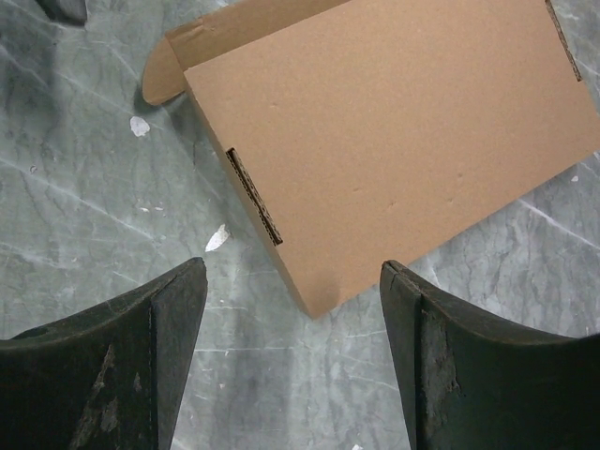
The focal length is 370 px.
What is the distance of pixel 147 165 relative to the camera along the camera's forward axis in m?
0.19

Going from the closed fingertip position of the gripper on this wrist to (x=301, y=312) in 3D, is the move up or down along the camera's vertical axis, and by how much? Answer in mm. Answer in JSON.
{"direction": "down", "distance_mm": 34}

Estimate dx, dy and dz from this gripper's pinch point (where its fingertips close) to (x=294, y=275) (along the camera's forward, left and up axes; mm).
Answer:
(25, 3, -8)

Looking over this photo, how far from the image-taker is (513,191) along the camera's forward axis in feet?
0.65

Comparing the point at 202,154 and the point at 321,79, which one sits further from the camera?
the point at 202,154

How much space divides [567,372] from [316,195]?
0.14 meters

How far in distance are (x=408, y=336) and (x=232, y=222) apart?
0.12 meters

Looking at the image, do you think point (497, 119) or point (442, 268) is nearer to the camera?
point (497, 119)

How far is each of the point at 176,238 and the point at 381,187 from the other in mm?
109

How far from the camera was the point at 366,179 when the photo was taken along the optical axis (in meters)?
0.18

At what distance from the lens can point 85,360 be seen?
69 mm

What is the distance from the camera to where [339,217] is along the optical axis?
0.18 meters

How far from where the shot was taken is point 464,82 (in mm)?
192

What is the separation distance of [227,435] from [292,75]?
0.19m

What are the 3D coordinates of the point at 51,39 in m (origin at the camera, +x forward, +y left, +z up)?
(0.182, 0.128, 0.091)

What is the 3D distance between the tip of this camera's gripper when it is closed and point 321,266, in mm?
29

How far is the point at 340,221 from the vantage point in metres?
0.18

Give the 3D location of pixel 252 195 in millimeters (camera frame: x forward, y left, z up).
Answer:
(170, 25, 12)

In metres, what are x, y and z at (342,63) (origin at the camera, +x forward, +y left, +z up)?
(0.178, -0.017, 0.077)

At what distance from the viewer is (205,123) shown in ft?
0.56

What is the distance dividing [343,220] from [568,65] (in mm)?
159

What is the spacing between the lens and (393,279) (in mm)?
128

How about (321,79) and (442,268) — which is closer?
(321,79)

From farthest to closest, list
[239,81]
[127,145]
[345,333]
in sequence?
[345,333]
[127,145]
[239,81]

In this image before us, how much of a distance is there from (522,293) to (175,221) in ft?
0.71

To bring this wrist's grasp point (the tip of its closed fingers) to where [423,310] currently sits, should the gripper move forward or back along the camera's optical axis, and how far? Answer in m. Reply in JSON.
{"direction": "back", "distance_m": 0.053}

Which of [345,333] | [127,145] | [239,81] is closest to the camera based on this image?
[239,81]
